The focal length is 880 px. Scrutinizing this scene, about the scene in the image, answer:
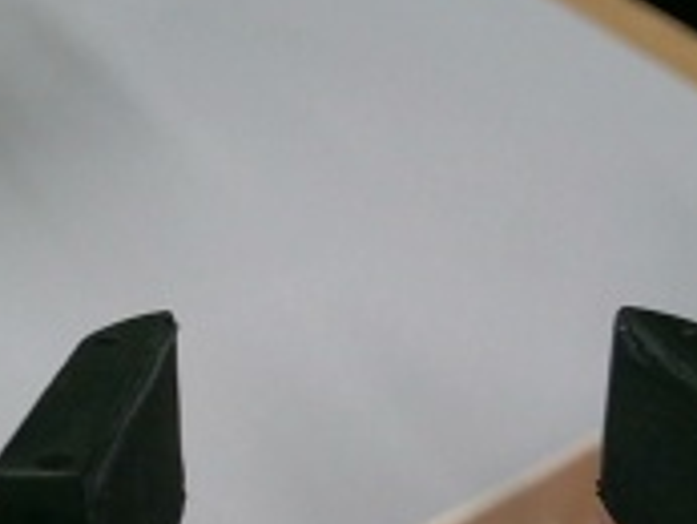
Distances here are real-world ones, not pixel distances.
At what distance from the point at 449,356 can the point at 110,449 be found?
0.937ft

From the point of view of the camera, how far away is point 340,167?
0.434 m

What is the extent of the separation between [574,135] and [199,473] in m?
0.269

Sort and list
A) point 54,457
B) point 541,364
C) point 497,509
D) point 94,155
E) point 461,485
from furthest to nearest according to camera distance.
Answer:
point 94,155 → point 541,364 → point 461,485 → point 497,509 → point 54,457

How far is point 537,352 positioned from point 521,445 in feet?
0.153

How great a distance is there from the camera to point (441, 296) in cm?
37.2

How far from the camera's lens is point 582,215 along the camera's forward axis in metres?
0.415

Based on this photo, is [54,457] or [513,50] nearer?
[54,457]

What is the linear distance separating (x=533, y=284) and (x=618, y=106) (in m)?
0.151

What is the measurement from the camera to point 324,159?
43.9 cm

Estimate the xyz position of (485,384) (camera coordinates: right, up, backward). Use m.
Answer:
(0.053, -0.048, -0.338)

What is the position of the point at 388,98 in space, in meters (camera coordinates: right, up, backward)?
(0.021, 0.088, -0.480)

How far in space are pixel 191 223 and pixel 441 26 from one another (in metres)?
0.225

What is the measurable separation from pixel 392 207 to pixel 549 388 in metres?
0.120

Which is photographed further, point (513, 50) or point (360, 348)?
point (513, 50)

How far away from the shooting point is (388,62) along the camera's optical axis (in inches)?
19.97

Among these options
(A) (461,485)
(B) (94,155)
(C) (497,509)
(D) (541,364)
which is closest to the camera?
(C) (497,509)

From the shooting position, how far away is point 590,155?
448 millimetres

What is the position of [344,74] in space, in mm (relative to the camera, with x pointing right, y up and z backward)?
(-3, 104, -497)

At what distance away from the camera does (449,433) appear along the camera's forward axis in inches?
12.66

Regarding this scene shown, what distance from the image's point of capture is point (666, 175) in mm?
439

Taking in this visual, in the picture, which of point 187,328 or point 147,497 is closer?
point 147,497

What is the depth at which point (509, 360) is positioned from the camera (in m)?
0.348
